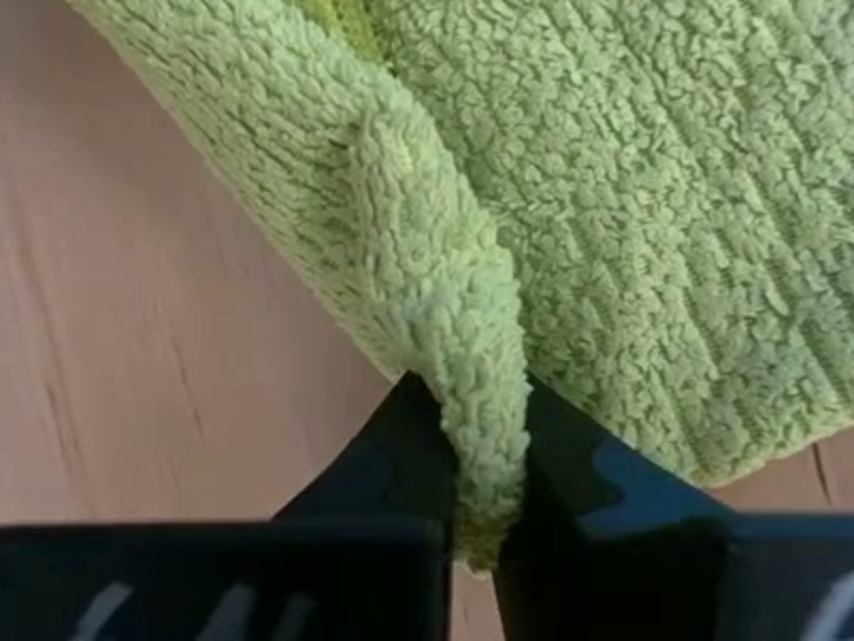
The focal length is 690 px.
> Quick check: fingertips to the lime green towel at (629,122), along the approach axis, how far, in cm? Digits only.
1.4
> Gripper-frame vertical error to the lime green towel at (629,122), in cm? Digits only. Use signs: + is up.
3.8
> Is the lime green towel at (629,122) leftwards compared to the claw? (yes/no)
No.
